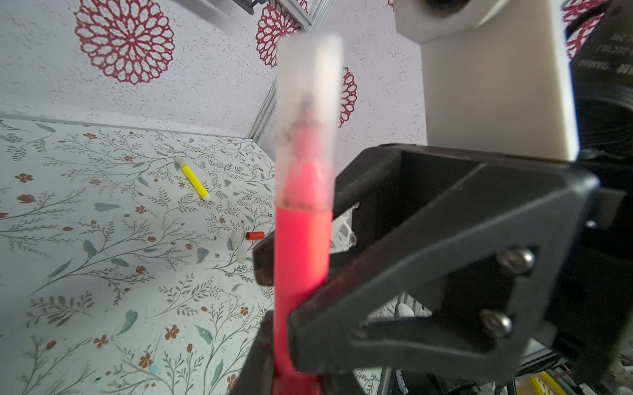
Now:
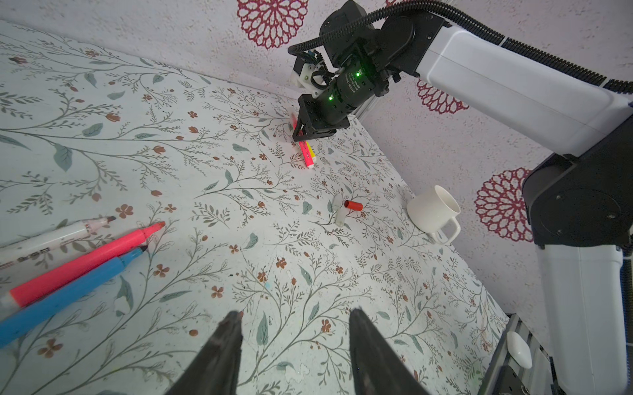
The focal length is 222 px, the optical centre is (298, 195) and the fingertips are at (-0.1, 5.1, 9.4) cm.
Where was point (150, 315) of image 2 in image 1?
out of view
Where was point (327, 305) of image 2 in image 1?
[233, 357]
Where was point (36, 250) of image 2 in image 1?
out of view
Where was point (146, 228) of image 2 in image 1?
out of view
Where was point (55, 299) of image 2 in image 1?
out of view
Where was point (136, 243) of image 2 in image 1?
out of view
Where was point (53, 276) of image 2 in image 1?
out of view
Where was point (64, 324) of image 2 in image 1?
out of view
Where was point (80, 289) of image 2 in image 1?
out of view
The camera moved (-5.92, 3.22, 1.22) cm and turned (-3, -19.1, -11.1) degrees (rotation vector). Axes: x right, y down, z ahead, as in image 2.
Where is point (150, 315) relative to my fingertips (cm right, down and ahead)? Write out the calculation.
Match in image 1: out of view, so can't triangulate
Estimated depth: about 21.1 cm
Right of the camera: about -14.0 cm
Down from the camera: about 10.7 cm
From the fingertips = (right, down, depth) - fingertips = (-14.0, 10.7, 21.1) - (-0.1, 5.1, 9.4) = (-13.9, 5.6, 11.7) cm
Between the fingers? no
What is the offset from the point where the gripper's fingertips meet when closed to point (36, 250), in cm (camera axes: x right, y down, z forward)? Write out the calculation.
Match in image 1: out of view, so can't triangulate
Estimated depth: about 18.9 cm
Right of the camera: about -22.4 cm
Down from the camera: about 4.5 cm
From the fingertips = (right, down, depth) - fingertips = (-22.4, 4.5, 18.9) - (-0.1, 5.1, 9.4) = (-22.3, -0.6, 9.5) cm
Between the fingers? no
